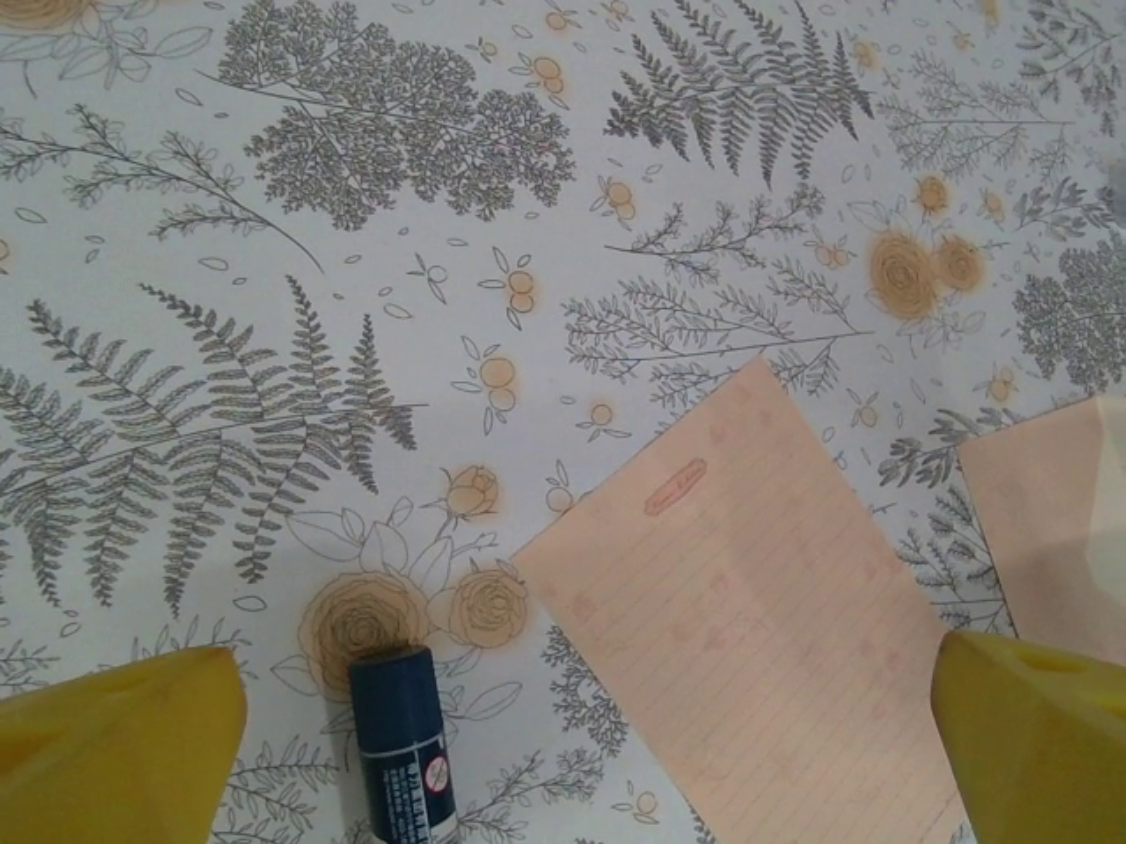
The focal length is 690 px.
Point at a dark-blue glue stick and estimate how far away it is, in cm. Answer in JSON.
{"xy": [402, 748], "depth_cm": 19.4}
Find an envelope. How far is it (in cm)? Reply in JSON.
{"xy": [1056, 510], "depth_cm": 34.2}
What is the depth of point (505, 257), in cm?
26.1
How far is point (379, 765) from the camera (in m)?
0.193
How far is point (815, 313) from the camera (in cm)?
31.0
